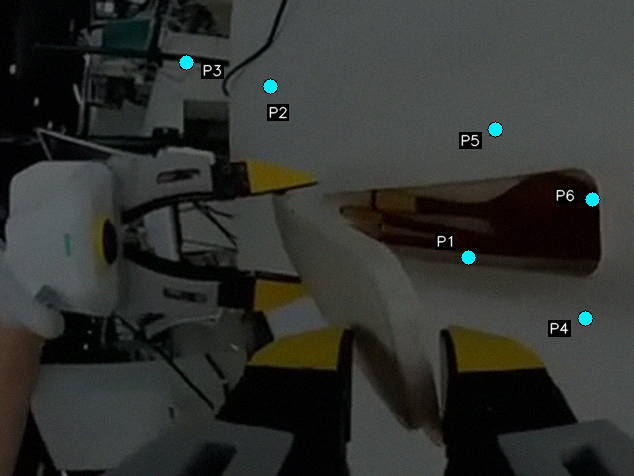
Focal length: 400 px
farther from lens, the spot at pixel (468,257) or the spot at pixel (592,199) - the spot at pixel (468,257)
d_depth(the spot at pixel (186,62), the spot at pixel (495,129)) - 159.2 cm
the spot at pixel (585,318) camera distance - 16.7 cm
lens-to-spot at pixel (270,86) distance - 50.3 cm
